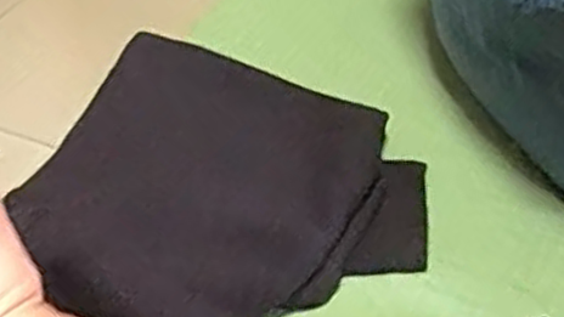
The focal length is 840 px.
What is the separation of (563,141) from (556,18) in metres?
0.127

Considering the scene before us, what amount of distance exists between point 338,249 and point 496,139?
19.5cm

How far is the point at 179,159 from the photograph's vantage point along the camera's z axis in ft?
2.273

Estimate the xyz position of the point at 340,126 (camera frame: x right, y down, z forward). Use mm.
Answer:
(52, -28, 738)

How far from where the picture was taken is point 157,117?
71.4 cm

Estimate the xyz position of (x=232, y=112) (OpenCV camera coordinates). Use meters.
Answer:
(-0.041, -0.040, 0.731)

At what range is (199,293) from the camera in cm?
64.3

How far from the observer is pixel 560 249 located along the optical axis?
646 mm

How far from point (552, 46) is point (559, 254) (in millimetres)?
165

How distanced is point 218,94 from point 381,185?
167 millimetres

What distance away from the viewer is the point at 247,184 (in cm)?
68.2

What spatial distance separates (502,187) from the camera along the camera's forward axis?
696 mm

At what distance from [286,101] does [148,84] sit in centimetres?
11.9

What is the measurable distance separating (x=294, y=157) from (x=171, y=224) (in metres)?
0.113

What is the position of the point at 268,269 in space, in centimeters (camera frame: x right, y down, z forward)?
(-0.9, 8.2, 64.2)

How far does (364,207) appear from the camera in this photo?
0.679 m

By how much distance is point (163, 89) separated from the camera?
73.4cm

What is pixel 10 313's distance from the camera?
414 mm
